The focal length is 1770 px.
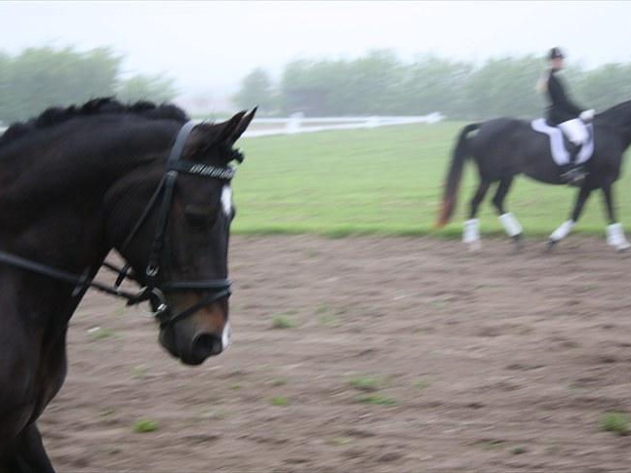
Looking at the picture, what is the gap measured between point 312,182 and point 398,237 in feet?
35.1

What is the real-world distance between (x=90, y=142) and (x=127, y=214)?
343mm

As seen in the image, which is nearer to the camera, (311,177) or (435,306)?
(435,306)

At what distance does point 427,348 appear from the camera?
13051mm

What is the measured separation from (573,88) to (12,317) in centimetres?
3273

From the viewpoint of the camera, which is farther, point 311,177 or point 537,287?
point 311,177

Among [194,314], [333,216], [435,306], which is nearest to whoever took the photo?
[194,314]

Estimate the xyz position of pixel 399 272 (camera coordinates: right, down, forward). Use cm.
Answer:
(89, 38, 1884)

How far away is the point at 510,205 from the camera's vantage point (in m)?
28.7

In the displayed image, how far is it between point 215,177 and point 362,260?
14.1m

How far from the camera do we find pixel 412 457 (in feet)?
29.7

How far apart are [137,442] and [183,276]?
3819mm

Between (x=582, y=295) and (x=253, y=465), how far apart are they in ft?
26.7

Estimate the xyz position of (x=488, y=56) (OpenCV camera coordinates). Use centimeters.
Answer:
(405, -424, 4155)

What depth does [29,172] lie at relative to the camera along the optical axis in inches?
246

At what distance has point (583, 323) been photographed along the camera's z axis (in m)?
14.4

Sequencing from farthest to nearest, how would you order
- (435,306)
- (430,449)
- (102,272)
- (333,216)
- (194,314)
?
(333,216) → (102,272) → (435,306) → (430,449) → (194,314)

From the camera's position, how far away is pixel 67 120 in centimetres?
655

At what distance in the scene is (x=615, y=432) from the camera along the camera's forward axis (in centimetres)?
967

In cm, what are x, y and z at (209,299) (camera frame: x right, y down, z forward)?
(-36, 21, 598)

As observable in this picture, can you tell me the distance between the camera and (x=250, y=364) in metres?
12.5

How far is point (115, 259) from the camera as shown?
73.1 feet

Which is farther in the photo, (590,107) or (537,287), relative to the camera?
(590,107)
